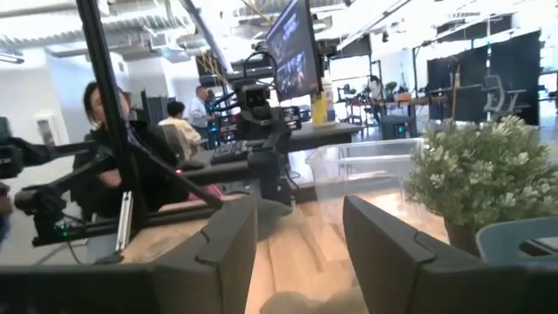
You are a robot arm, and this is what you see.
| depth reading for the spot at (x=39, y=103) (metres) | 4.0 |
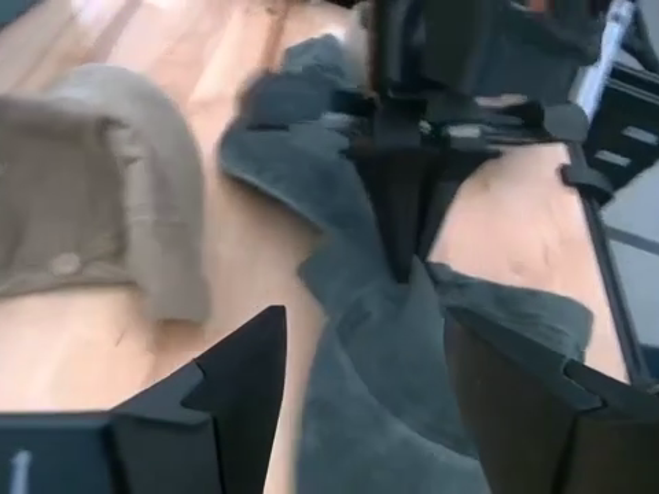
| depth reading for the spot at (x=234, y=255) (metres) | 0.3 |
